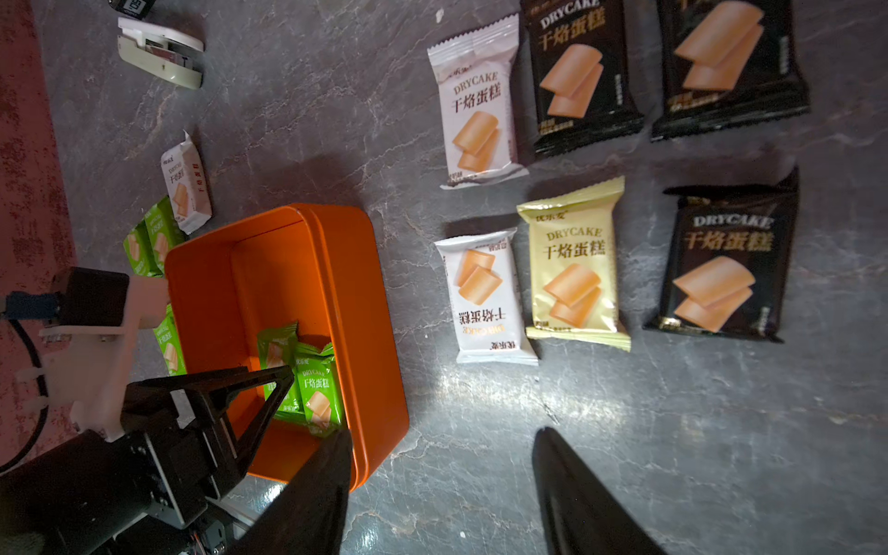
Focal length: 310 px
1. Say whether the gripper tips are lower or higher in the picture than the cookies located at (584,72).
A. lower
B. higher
A
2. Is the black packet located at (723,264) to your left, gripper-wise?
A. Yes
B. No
B
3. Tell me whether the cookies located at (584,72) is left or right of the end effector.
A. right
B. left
A
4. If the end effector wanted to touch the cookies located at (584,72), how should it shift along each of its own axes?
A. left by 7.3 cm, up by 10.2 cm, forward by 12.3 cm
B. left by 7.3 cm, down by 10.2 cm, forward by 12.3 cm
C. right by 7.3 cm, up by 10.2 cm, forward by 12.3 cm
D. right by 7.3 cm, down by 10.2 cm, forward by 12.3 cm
C
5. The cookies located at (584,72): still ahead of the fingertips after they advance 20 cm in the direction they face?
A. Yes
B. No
B
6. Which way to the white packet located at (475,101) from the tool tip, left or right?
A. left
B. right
B
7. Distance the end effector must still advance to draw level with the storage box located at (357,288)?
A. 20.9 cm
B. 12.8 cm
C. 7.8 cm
B
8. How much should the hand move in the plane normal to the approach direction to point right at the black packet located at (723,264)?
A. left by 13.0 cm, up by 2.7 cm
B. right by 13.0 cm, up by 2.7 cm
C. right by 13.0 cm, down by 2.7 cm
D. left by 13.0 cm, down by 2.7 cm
B
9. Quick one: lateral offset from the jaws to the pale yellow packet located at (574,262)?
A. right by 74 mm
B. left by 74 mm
A
